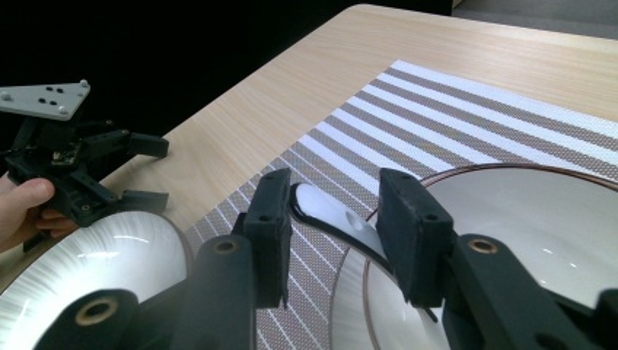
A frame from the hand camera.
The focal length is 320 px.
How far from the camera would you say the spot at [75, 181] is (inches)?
10.8 inches
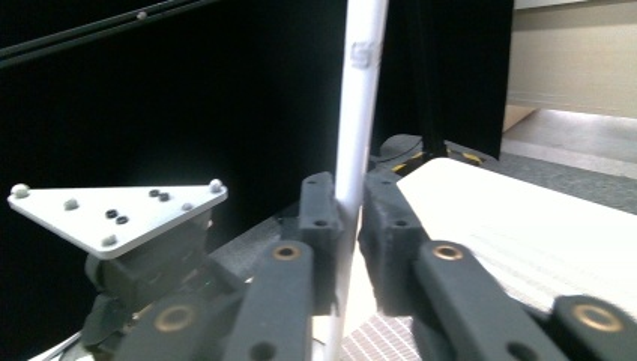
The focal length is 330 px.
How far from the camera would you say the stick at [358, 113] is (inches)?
3.2 inches
